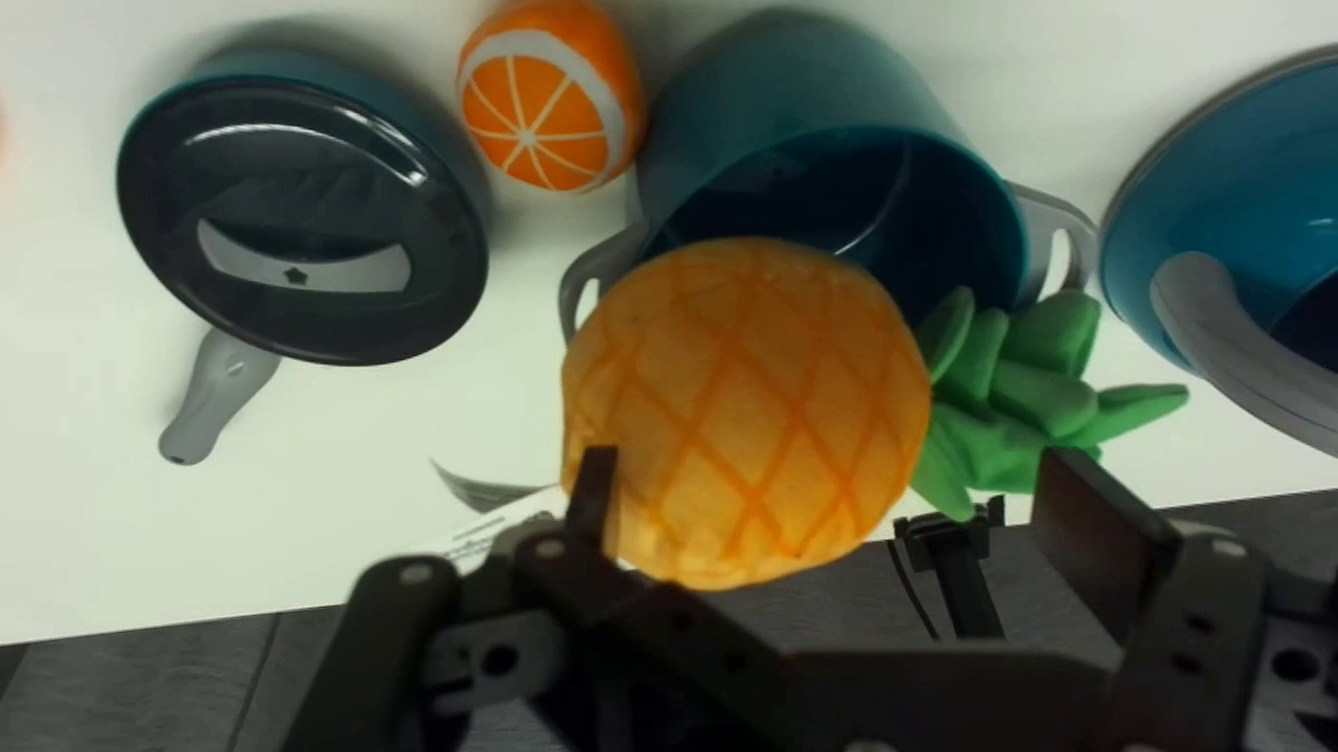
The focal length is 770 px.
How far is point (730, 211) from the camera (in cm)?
27.2
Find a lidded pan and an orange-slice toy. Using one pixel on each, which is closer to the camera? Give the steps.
Lidded pan: at (303, 230), depth ≈ 23.9 cm
Orange-slice toy: at (544, 99), depth ≈ 20.6 cm
Compare the depths: 20.6 < 23.9
Answer: orange-slice toy
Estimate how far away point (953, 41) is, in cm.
24.6
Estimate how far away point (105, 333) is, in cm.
30.7
